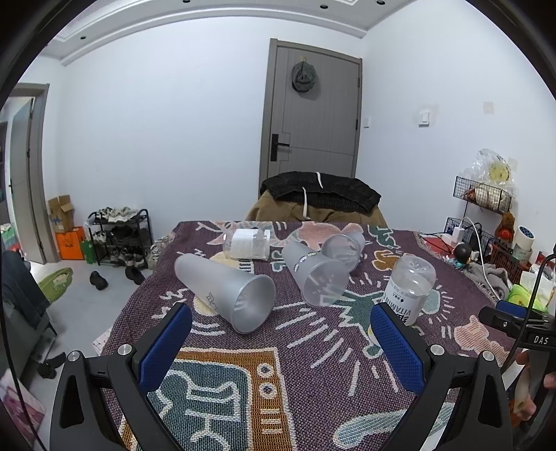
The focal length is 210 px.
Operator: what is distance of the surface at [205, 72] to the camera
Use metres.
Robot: About 1.27 meters.
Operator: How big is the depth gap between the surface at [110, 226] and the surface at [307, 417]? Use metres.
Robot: 1.32 meters behind.
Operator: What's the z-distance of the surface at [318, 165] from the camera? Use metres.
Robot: Maybe 1.76 meters.
